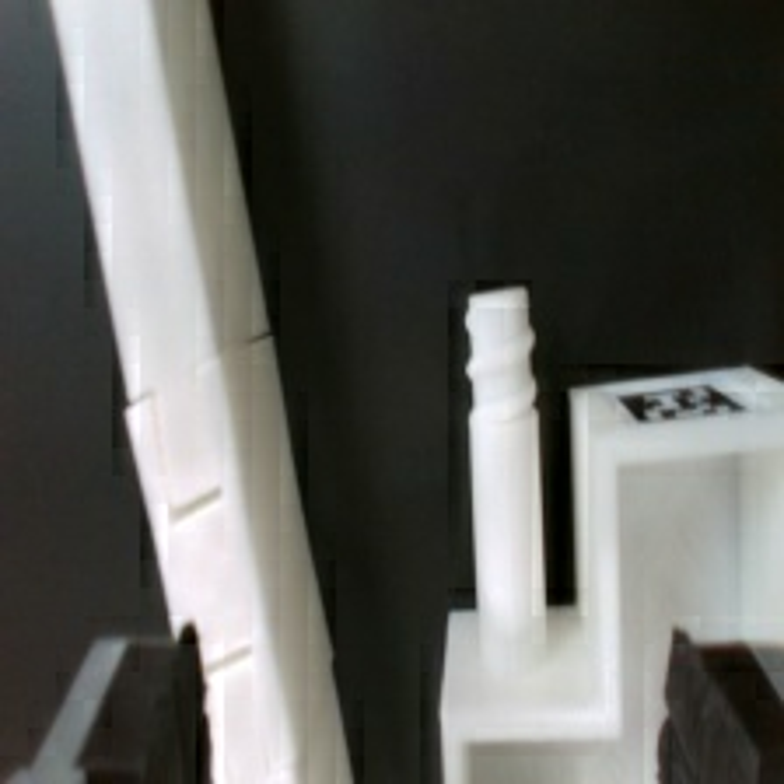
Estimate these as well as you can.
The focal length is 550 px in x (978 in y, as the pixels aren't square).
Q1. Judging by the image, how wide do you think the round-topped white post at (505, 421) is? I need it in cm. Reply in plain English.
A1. Measured across, the round-topped white post at (505, 421) comes to 1.3 cm.

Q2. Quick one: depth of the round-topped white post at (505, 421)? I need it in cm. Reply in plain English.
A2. The z-distance from the camera to the round-topped white post at (505, 421) is 11.4 cm.

